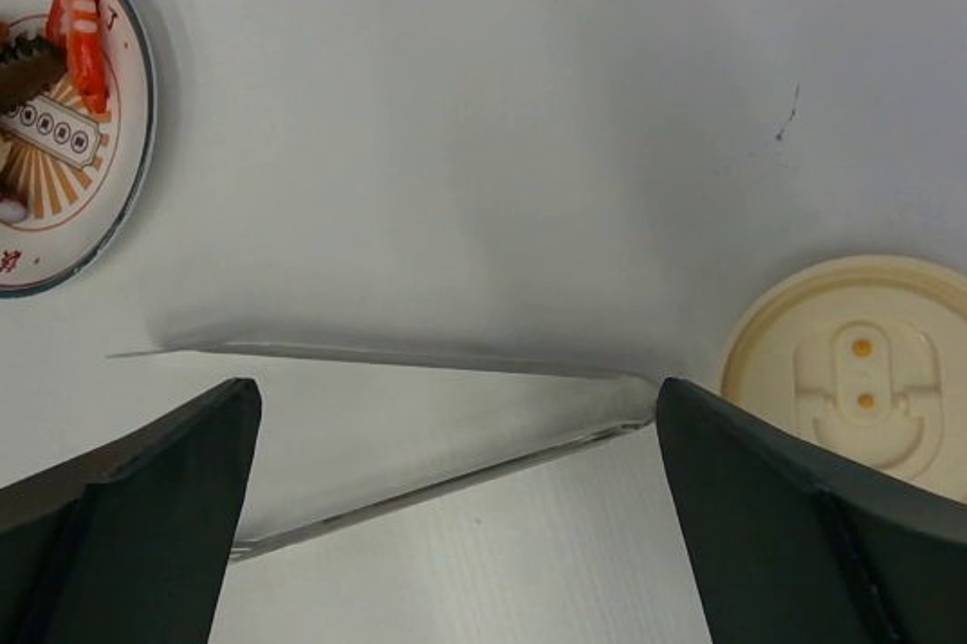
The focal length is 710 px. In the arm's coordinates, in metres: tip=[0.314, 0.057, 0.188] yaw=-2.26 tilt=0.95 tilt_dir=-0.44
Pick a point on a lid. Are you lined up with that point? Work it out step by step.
Lid: at (886, 359)
Going straight down, the gripper lands at: (587, 362)
Gap right in the image ≈ 0.119 m
Gap up in the image ≈ 0.002 m
Image right, in the arm's axes = (cos(yaw), sin(yaw)) = (cos(-2.26), sin(-2.26)) = (-0.636, -0.772)
Image up, in the arm's axes = (-sin(yaw), cos(yaw)) = (0.772, -0.636)
Move = gap right · image right + gap up · image up = 0.119 · (-0.636, -0.772) + 0.002 · (0.772, -0.636) = (-0.074, -0.093) m
Target = tip + move = (0.314, 0.057) + (-0.074, -0.093) = (0.240, -0.036) m
Length of the move = √((-0.074)² + (-0.093)²) = 0.119 m
Lined up (within 0.02 m)? 0.119 ≥ 0.02, so no
